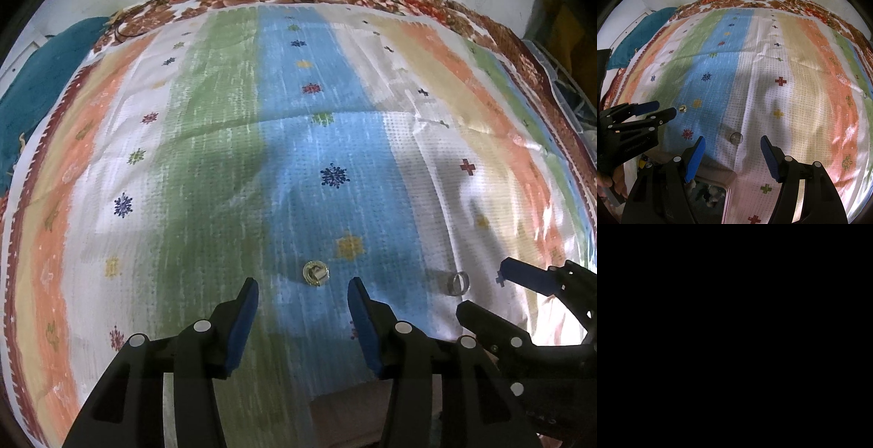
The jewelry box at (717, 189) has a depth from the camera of twelve centimetres.
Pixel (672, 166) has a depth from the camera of six centimetres.
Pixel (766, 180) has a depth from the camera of twelve centimetres.
